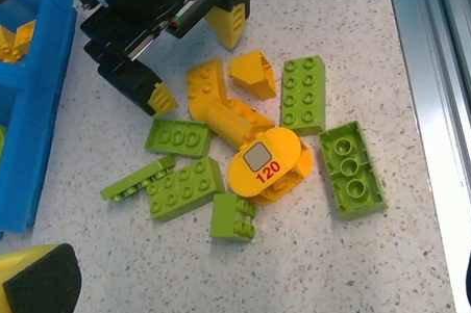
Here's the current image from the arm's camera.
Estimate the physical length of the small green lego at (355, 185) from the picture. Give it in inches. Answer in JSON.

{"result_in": 2.6}

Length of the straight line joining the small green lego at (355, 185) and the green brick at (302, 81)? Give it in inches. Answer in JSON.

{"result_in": 3.8}

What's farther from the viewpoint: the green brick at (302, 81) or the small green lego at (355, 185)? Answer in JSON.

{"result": "green brick"}

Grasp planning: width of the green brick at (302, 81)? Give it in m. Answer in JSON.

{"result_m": 0.035}

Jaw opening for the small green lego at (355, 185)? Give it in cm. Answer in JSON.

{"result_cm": 3.0}

